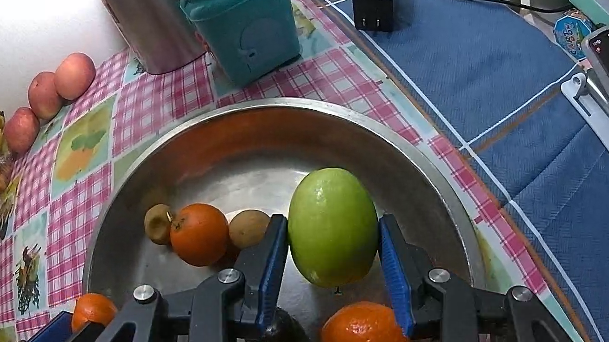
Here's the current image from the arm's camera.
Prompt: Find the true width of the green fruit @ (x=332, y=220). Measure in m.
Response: 0.035

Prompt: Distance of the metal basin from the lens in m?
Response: 0.180

